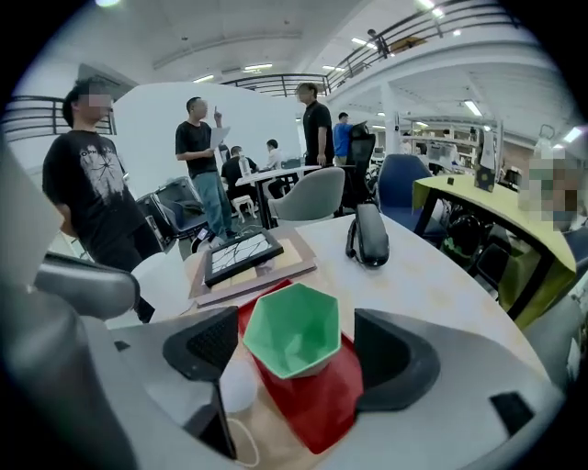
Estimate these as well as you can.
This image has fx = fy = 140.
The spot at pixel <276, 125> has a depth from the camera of 222.1 cm.
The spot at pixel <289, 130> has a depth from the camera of 236.5 cm.
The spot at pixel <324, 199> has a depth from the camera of 65.9 cm.
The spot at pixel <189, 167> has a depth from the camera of 112.1 cm.
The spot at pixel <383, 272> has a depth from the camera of 21.2 cm.
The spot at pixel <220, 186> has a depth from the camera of 140.9 cm.
